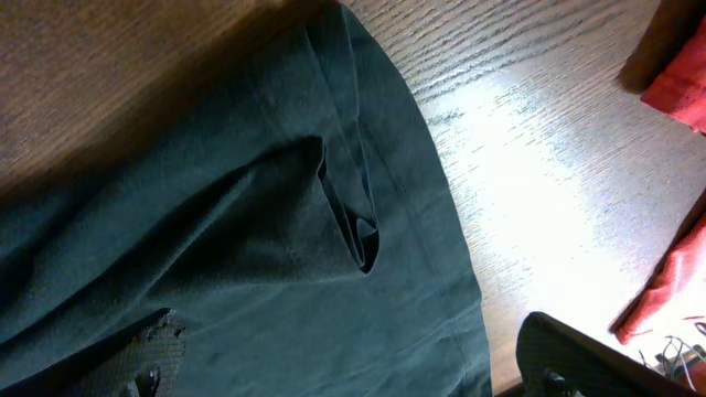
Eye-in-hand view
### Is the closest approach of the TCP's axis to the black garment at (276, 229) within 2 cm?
No.

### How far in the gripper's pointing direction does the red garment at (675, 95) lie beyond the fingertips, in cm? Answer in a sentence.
The forward offset of the red garment at (675, 95) from the gripper's fingertips along the gripper's axis is 9.2 cm.

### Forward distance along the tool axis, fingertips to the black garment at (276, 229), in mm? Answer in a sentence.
The remaining forward travel before the fingers are even with the black garment at (276, 229) is 69 mm.

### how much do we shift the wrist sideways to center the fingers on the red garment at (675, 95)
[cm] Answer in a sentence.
To line the gripper up with the red garment at (675, 95), it needs to move 14.4 cm right.

